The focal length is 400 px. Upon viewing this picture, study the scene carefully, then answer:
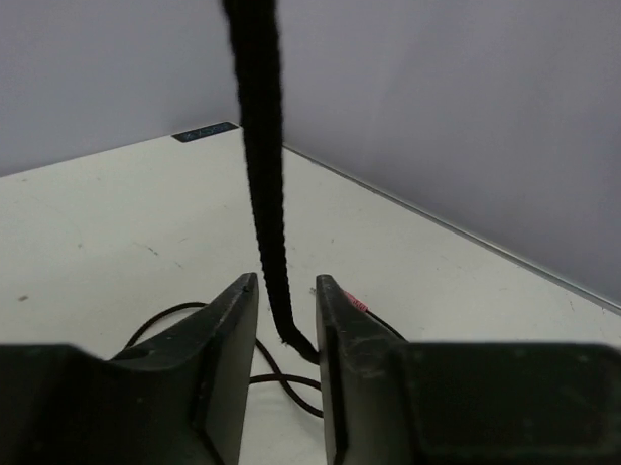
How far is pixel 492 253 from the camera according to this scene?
0.445 meters

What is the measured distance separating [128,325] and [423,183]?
410mm

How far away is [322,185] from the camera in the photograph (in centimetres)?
52.6

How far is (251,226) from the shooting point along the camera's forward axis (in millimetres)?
433

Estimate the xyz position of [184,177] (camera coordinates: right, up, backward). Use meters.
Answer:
(-0.161, 0.070, -0.503)

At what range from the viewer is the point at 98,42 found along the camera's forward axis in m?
0.475

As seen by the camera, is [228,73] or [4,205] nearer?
[4,205]

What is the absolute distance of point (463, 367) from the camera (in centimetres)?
3.3

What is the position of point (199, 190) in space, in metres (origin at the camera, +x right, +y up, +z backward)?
(-0.136, 0.051, -0.481)

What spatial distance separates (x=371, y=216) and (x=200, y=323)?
39.9 cm

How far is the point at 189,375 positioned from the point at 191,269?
0.322 metres

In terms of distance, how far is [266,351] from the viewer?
0.301 m

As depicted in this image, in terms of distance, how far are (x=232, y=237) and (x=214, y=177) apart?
13.0 cm

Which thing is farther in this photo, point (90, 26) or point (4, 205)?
point (90, 26)

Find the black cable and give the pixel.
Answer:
(265, 144)

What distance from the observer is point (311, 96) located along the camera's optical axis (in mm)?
624

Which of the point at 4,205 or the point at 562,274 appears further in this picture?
the point at 562,274

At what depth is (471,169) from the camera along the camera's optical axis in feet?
1.641
